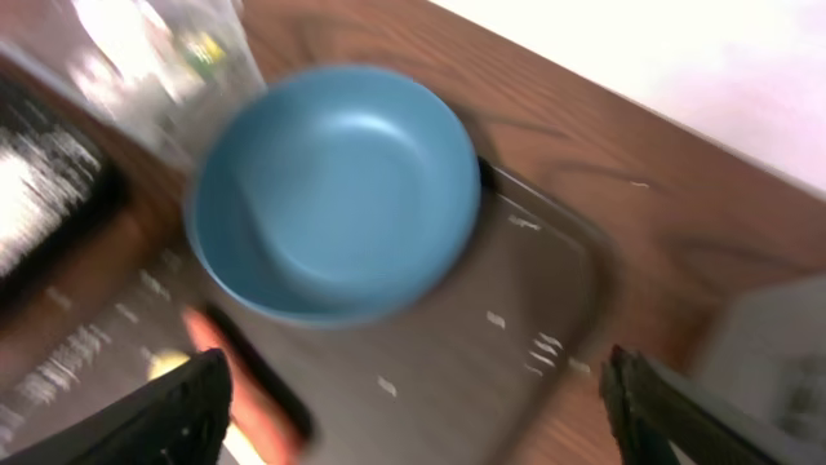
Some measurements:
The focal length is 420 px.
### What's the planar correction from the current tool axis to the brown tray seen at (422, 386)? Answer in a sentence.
The sideways and vertical offset from the gripper's axis to the brown tray seen at (422, 386) is 0.009 meters to the right and 0.143 meters down.

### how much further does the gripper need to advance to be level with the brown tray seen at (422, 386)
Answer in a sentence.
Along the gripper's pointing direction, the brown tray seen at (422, 386) lies ahead of the fingertips by 0.142 meters.

